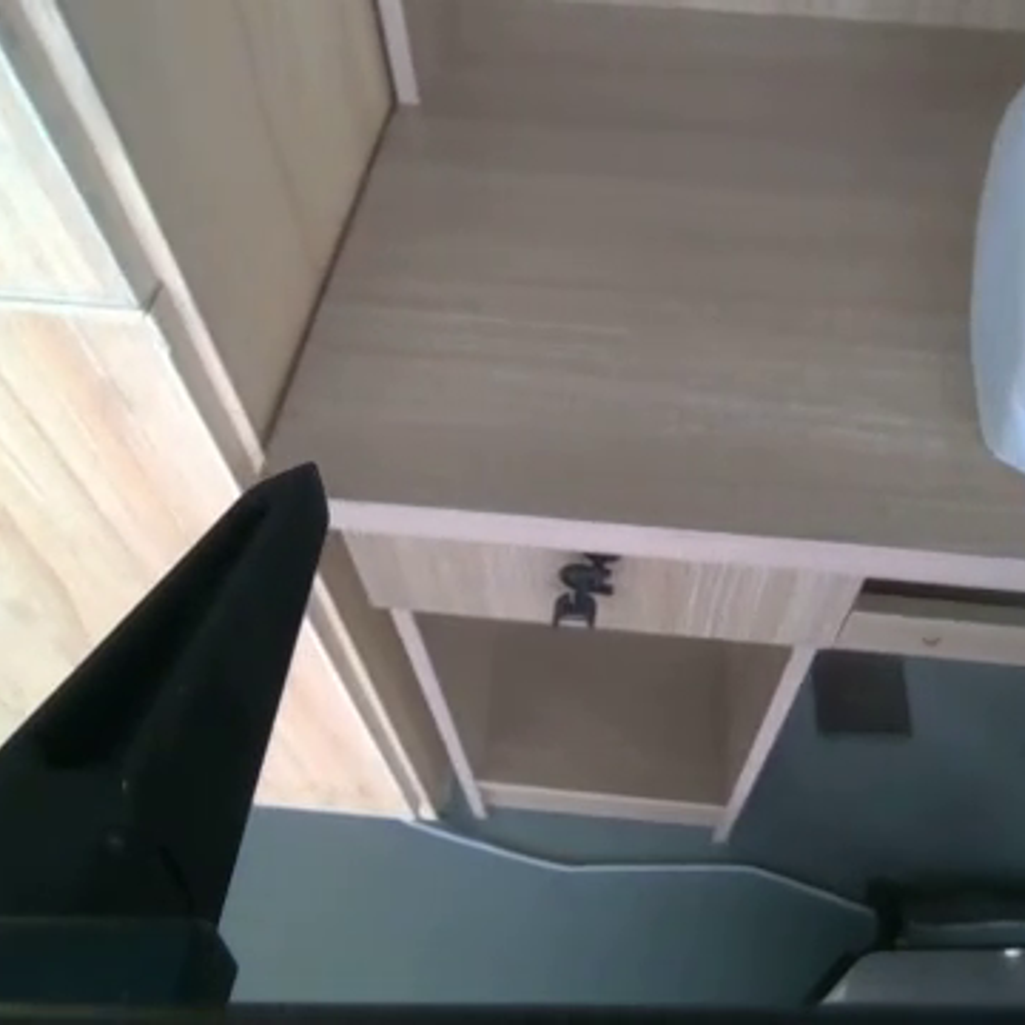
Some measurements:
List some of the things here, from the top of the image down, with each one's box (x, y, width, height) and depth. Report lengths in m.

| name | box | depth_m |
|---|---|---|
| wooden cabinet | [347, 532, 513, 111] | 0.522 |
| wooden cabinet | [399, 612, 415, 225] | 0.991 |

